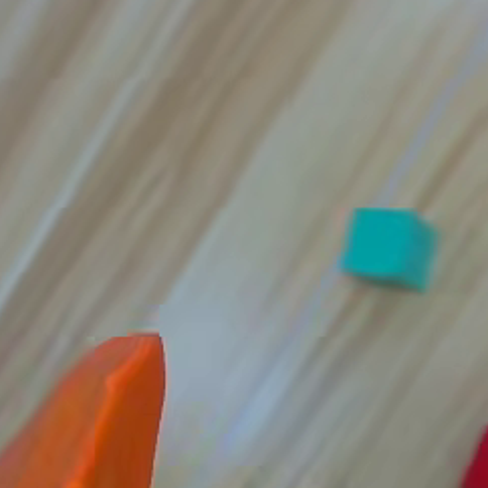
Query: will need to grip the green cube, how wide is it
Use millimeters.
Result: 53 mm
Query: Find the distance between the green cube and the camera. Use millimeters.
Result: 464 mm
